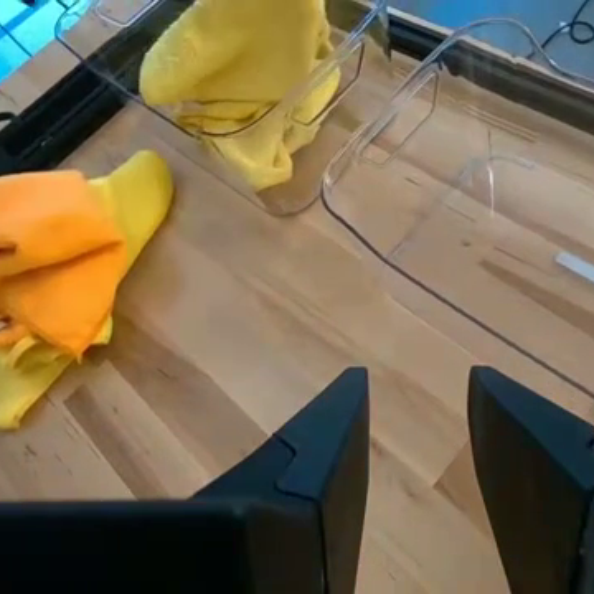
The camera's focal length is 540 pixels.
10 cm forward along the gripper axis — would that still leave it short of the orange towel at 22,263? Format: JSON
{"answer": true}
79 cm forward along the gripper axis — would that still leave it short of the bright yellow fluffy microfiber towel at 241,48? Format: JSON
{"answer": false}
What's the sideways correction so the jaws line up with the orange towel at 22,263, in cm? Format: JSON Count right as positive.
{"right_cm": -26.1}
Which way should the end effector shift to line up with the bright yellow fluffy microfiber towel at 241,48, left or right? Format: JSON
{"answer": "left"}
